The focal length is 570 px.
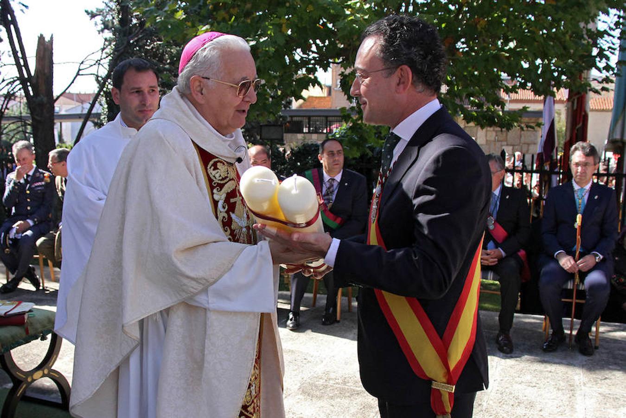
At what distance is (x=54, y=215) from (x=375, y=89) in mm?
7333

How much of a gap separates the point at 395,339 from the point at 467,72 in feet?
19.7

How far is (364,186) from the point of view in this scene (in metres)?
6.24

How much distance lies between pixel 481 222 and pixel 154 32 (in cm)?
1210

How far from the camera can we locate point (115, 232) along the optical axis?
75.1 inches

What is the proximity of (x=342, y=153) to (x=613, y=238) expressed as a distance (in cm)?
282

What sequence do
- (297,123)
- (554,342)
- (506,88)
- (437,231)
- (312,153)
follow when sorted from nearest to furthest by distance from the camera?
(437,231) < (554,342) < (506,88) < (312,153) < (297,123)

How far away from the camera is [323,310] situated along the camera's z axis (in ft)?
21.0

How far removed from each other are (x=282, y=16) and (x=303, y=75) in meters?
1.34

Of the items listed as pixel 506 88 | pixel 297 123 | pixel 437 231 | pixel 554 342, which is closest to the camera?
pixel 437 231

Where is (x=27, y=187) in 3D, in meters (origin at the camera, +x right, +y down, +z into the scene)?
(-3.84, -0.28, 7.61)

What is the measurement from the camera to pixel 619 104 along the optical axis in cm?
722

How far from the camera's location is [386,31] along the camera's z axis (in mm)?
1860

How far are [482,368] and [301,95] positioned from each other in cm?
623

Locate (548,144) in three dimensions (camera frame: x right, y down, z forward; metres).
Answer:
(3.37, -0.92, 8.11)

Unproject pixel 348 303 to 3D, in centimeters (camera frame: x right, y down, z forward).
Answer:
(41, 107, 648)

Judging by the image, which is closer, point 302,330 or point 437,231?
point 437,231

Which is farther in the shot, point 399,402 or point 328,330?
point 328,330

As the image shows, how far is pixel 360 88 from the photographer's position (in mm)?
1964

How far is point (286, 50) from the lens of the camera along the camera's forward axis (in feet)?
22.6

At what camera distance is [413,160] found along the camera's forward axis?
1.84m

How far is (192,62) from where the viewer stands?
2.04 metres

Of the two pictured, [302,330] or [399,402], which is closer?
[399,402]
